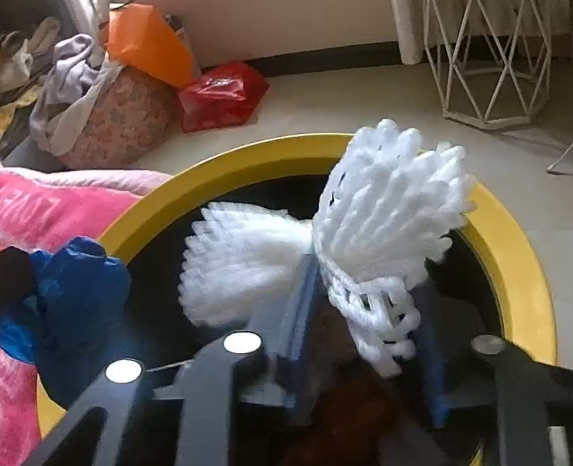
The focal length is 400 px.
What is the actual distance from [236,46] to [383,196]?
165.0cm

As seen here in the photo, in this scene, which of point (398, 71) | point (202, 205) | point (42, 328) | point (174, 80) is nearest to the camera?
point (42, 328)

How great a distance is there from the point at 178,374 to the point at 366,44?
57.95 inches

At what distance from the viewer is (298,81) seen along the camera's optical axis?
1.498m

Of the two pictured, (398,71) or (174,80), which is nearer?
(398,71)

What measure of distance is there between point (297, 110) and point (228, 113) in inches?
10.78

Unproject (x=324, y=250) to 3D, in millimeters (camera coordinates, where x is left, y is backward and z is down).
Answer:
(-10, -109, 5)

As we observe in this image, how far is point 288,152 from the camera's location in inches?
10.36

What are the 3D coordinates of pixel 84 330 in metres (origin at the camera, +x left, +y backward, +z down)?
(0.086, -0.148, 0.043)

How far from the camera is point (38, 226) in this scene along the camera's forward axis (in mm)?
378

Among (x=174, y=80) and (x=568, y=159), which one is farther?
(x=174, y=80)

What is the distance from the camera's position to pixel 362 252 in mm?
97

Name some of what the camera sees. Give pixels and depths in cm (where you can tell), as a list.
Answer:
- red bag (223, 96): 141.4 cm
- bin (361, 425)
- orange bag (149, 51): 135.4 cm

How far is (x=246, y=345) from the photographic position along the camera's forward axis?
8.3 cm

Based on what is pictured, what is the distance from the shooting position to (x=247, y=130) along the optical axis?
138.9 centimetres

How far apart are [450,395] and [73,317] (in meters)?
0.142

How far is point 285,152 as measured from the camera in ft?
0.865

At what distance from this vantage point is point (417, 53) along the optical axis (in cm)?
101.7
